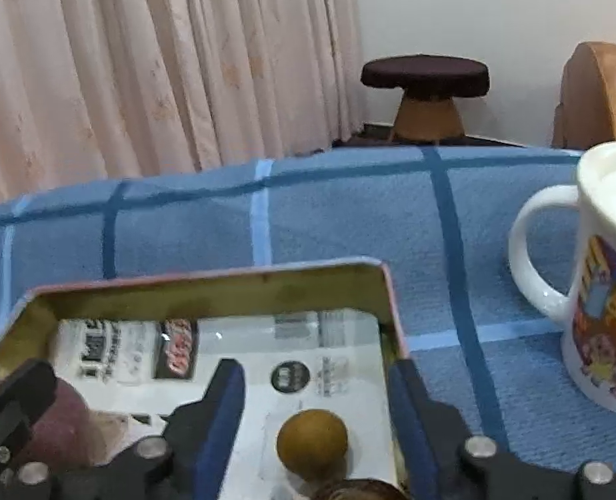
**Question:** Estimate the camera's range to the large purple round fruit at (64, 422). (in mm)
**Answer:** 140

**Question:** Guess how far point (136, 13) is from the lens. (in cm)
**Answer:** 105.4

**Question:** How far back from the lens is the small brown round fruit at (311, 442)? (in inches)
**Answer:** 5.4

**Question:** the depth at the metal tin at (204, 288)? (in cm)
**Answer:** 20.0

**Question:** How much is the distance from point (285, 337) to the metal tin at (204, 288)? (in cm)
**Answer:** 4.8

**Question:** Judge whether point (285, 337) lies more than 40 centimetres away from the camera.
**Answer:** no

